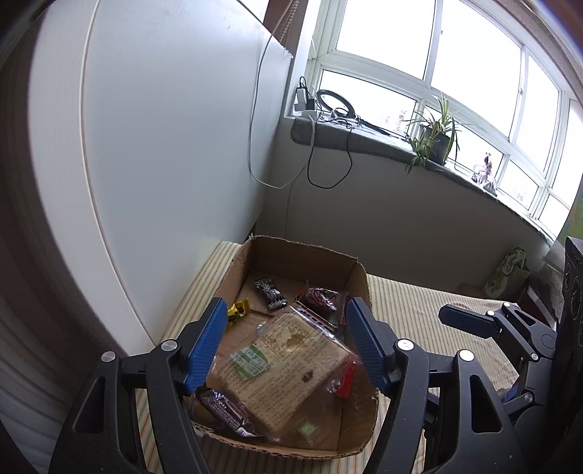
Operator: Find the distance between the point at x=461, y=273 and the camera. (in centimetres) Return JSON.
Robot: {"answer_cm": 76.6}
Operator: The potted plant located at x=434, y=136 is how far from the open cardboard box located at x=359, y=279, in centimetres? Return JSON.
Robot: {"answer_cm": 58.1}
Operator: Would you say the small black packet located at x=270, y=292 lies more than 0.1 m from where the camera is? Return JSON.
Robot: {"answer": true}
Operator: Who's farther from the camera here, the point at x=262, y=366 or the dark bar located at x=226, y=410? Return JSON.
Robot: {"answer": "point at x=262, y=366"}
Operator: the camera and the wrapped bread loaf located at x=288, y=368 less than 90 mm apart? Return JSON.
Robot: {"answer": false}
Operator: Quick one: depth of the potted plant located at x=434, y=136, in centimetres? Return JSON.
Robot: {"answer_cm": 53.7}
